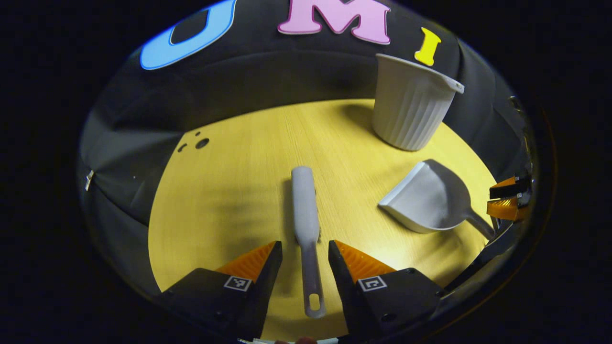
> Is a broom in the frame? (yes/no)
Yes.
